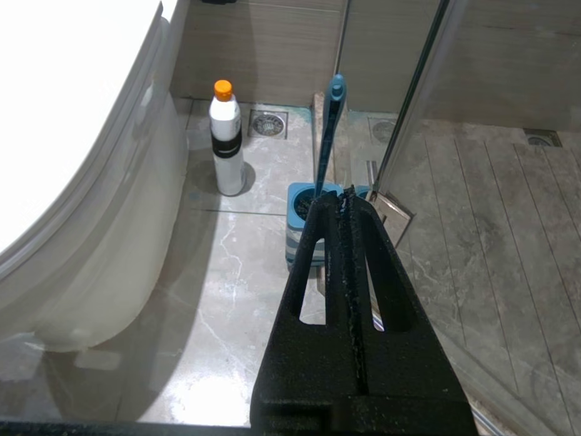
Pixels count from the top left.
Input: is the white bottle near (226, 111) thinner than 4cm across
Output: no
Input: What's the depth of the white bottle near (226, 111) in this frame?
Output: 739mm
